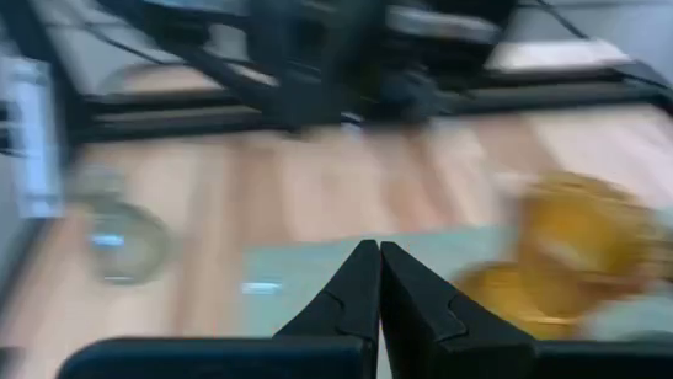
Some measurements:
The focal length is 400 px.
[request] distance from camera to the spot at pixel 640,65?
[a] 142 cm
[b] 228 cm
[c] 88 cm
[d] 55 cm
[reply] d
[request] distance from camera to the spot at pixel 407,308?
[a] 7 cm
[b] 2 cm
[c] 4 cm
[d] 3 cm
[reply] a
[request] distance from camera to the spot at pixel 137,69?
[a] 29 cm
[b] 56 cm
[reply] b
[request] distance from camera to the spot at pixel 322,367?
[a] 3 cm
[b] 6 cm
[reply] a
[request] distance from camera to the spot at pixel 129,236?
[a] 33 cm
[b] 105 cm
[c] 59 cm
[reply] a
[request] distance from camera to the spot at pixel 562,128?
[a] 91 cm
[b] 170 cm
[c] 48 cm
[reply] c
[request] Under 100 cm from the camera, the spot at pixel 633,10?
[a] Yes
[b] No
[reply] b
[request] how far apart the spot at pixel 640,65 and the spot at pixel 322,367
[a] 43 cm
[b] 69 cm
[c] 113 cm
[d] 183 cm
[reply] b
